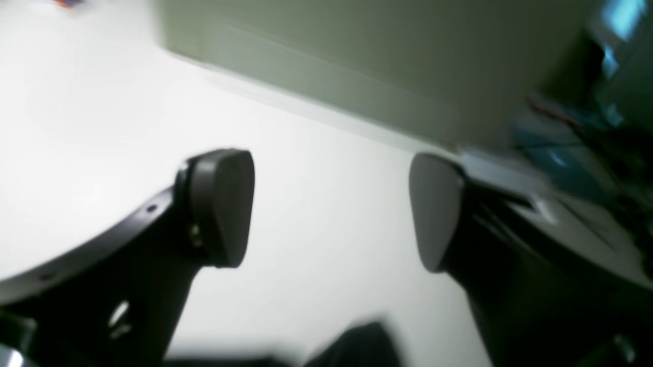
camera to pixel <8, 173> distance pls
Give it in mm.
about 267 millimeters
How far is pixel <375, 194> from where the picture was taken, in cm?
about 42.3 centimeters
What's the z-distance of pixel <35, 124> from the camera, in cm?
about 30.8 centimeters
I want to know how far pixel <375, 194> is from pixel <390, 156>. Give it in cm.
about 10.5 centimeters
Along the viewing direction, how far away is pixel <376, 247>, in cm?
about 36.3 centimeters
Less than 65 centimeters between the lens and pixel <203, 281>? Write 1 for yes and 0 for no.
1
